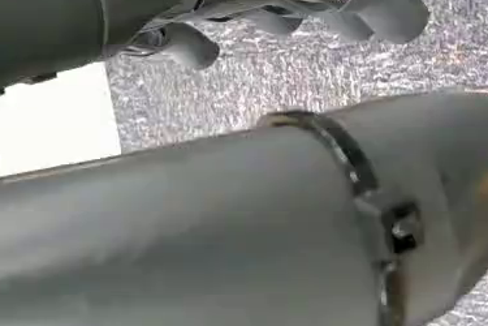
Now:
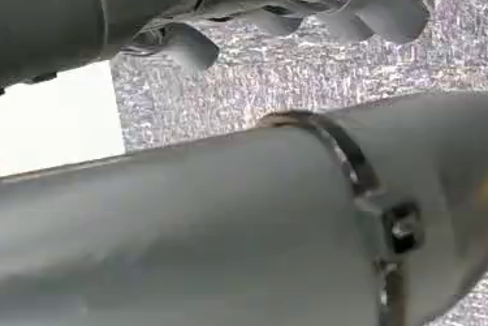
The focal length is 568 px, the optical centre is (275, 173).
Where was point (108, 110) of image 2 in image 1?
[104, 107]
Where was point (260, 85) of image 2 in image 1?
[254, 76]
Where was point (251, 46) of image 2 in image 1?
[245, 37]
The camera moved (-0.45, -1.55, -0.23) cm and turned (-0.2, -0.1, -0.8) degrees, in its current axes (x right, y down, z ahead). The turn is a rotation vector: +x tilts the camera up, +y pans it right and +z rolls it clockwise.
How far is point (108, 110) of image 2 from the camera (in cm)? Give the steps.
Same point in image 1: (104, 107)
Lens distortion: small
Corrected for the turn = (104, 107) rotated by (0.2, 0.1, 0.8) degrees = (106, 103)
Shift in y = 103 - 110 = -7 px, too small to triangulate
Depth: about 103.4 cm
